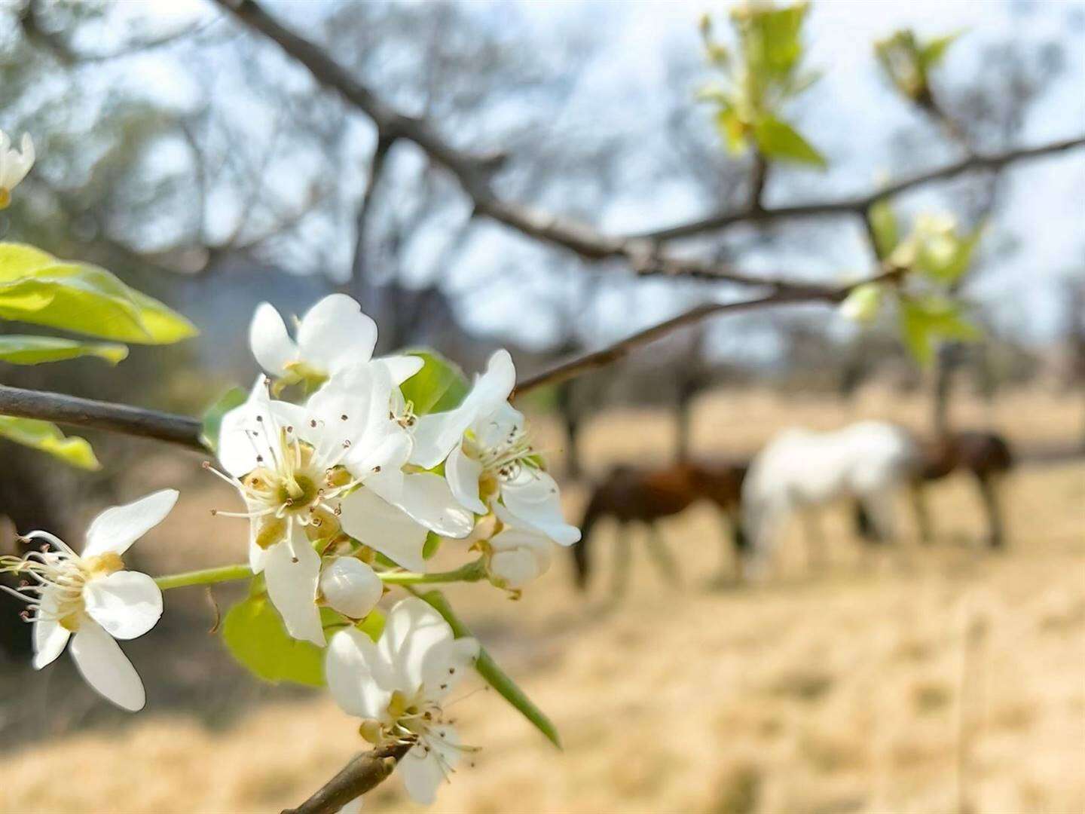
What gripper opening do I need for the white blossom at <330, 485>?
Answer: Around 1.1 inches.
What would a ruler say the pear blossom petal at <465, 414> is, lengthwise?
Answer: Around 0.7 inches.
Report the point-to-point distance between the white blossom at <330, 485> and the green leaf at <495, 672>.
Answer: Around 1.2 inches.
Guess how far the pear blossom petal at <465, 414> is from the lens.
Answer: Around 6.4 inches.
